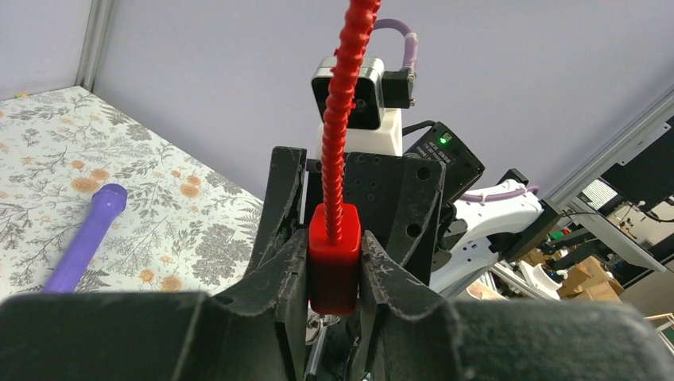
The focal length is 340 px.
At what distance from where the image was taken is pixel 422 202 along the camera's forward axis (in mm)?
185

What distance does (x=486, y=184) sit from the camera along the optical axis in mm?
766

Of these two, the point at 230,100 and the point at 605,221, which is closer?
the point at 230,100

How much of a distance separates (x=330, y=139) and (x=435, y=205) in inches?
4.73

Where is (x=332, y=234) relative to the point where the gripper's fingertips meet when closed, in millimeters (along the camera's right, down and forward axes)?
(0, -5, -34)

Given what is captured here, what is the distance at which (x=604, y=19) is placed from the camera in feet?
1.97

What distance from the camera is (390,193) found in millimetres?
206

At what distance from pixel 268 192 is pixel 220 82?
64.1 centimetres

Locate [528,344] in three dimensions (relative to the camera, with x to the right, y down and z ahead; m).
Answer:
(0.017, 0.014, 0.031)

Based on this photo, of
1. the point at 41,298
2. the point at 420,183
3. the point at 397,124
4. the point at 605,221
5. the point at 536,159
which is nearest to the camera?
the point at 41,298

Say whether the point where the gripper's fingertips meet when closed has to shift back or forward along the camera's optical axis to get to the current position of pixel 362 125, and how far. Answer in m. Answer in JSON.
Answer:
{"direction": "forward", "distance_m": 0.072}

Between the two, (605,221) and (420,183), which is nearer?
(420,183)

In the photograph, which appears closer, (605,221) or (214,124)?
(214,124)

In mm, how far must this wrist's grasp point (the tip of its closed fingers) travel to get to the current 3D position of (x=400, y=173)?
74

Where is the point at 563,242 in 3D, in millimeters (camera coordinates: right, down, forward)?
(816, 176, 1231)

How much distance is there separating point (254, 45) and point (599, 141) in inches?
29.15

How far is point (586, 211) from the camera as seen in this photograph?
2.977 feet

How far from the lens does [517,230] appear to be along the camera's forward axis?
1.545 ft

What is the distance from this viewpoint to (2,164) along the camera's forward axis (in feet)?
1.76

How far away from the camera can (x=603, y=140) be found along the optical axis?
69.0 centimetres

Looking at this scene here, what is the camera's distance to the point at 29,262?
1.487 ft

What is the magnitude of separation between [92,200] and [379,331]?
613mm

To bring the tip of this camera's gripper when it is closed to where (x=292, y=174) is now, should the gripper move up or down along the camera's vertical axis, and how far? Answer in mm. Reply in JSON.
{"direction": "up", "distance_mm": 31}

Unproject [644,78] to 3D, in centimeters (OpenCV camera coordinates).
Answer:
(57.0, -21.6, 63.1)

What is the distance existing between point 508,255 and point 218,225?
0.53 m

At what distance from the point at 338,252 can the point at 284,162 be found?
0.11m

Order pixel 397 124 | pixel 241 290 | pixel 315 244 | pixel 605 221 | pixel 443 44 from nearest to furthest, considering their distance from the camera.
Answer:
1. pixel 241 290
2. pixel 315 244
3. pixel 397 124
4. pixel 443 44
5. pixel 605 221
